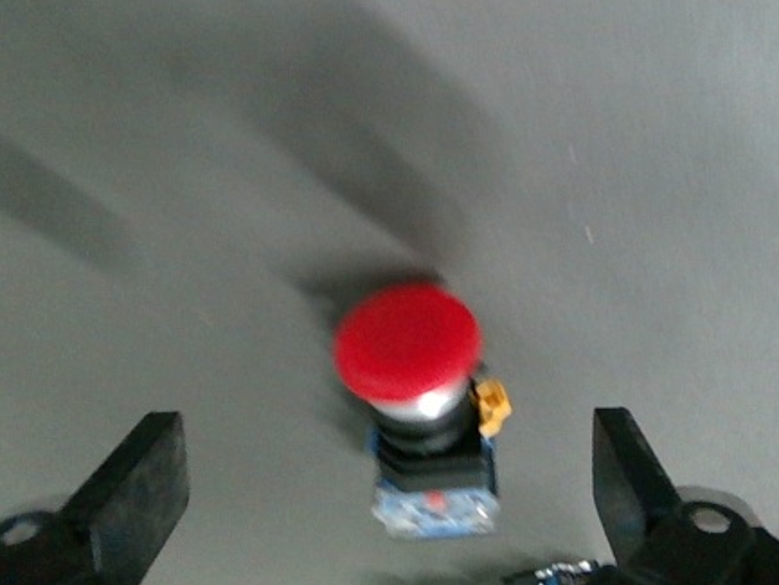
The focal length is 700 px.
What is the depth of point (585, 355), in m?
0.213
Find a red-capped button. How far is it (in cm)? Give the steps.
Location: (407, 341)
Edge pixels: (339, 368), (473, 316)
Size in the image = sqrt((473 - 339)^2 + (368 - 316)^2) = 144 px
Real size ≈ 3.7 cm
Distance from the camera = focal length * real size / size in the image = 700 * 3.7 / 144 = 18.0 cm
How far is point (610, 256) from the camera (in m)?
0.195
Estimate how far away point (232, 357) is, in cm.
21.5
